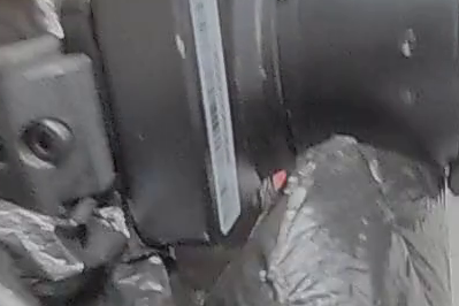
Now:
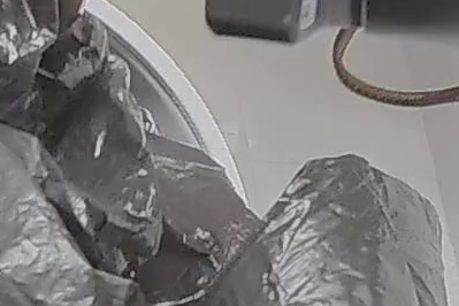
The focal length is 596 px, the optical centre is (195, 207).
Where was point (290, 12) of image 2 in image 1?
moved
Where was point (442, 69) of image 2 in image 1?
hidden
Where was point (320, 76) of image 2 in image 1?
hidden
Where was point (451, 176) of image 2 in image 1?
hidden
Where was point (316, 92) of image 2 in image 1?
hidden
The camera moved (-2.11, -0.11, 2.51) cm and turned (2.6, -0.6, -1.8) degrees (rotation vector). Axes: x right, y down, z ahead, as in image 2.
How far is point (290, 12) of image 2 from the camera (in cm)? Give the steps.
Same point in image 1: it moved, so can't triangulate
Estimated depth ≈ 9.0 cm
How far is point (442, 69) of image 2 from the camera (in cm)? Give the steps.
Same point in image 1: hidden, so can't triangulate
Estimated depth ≈ 96.4 cm
